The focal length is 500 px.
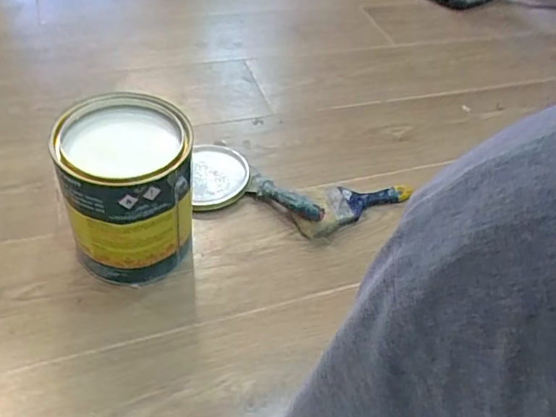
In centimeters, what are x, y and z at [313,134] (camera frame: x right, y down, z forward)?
(6.7, -14.2, 96.1)

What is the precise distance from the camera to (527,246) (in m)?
0.167

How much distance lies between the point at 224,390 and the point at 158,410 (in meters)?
0.080

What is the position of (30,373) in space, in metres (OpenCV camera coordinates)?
(-0.298, 0.199, 0.606)

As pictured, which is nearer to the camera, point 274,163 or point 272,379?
point 272,379

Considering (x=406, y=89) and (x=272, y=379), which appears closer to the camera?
(x=272, y=379)

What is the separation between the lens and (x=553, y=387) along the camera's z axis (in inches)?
6.66

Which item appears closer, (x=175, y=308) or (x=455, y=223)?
(x=455, y=223)

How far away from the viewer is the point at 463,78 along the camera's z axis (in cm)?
116.5

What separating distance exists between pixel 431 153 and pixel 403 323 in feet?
2.644

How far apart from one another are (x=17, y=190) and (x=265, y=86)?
536mm

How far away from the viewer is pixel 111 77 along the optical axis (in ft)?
3.517

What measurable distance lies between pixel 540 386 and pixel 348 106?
88.8cm

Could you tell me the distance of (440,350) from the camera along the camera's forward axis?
199 mm

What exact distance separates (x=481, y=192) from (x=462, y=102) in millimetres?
989

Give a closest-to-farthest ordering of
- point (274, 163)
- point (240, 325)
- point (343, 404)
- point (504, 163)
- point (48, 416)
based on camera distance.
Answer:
point (504, 163) → point (343, 404) → point (48, 416) → point (240, 325) → point (274, 163)

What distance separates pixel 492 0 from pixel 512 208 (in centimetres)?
154.1

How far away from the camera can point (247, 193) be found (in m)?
0.820

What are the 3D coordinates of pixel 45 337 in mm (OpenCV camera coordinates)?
(-297, 165, 639)

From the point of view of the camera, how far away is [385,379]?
221 mm

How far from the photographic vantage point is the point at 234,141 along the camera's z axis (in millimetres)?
929

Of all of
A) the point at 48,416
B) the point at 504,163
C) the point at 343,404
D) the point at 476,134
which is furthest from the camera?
the point at 476,134

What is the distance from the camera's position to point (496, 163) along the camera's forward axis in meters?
0.185
